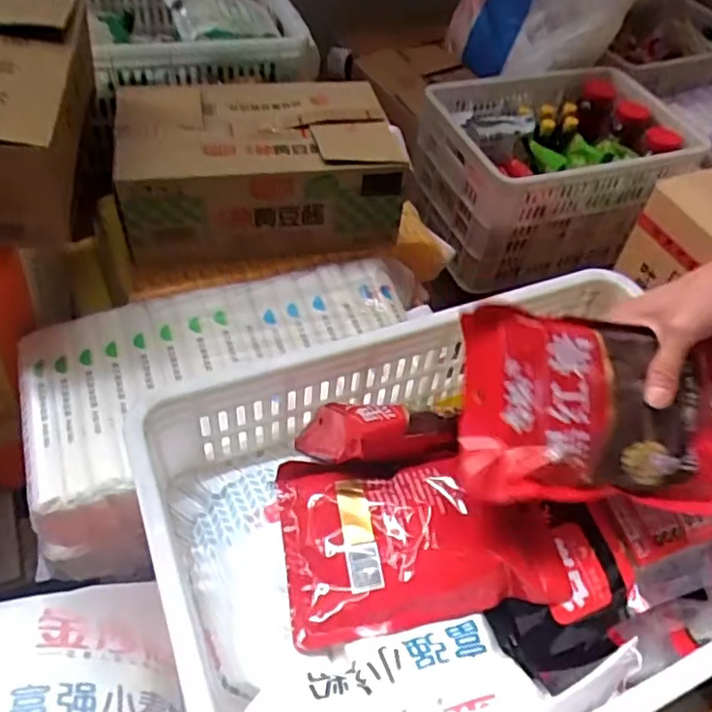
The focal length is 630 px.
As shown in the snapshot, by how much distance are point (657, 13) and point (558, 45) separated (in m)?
0.611

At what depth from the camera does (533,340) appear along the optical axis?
0.494 m

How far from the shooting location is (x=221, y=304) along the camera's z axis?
850 mm

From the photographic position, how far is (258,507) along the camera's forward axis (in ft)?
1.793

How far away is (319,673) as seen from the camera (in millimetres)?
470

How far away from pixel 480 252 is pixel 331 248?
508mm

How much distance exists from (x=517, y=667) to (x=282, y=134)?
2.393 feet

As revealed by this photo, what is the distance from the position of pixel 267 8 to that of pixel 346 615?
1095mm

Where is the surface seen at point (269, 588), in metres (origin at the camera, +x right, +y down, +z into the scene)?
(-0.070, 0.187, 0.506)

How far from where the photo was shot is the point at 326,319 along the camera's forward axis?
0.857 m

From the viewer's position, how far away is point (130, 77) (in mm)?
977

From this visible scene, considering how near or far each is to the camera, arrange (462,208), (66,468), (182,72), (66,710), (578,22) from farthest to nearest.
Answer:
(578,22), (462,208), (182,72), (66,468), (66,710)

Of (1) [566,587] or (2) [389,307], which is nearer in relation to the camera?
(1) [566,587]

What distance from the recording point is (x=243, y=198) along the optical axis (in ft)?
2.787

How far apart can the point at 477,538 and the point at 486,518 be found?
1.9cm

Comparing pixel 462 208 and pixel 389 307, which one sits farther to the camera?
pixel 462 208

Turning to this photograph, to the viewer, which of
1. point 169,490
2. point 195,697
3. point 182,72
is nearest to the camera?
point 195,697

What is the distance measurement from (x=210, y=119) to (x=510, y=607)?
754mm

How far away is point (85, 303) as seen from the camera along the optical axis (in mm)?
1020

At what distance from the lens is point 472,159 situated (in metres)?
1.302

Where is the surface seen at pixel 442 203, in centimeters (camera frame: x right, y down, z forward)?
(19.6, -34.6, 142.8)

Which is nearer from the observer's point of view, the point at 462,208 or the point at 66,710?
the point at 66,710

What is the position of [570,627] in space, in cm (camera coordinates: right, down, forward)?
(17.4, 22.0, 51.1)
